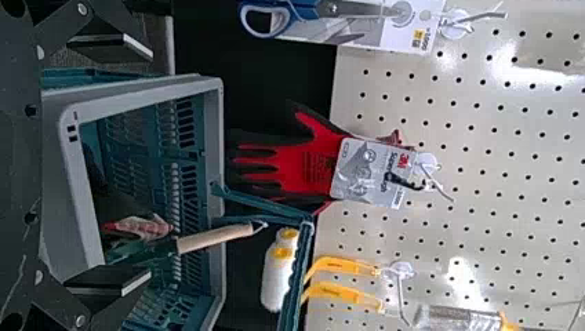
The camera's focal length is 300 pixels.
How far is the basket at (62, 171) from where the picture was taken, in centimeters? 14.0 cm
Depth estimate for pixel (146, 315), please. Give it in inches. 14.7 in
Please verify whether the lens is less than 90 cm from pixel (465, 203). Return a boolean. true
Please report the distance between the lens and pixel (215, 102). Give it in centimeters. 31.9 cm
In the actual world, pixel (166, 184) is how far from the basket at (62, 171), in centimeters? 22.9 cm
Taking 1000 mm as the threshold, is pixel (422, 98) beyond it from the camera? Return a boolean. false
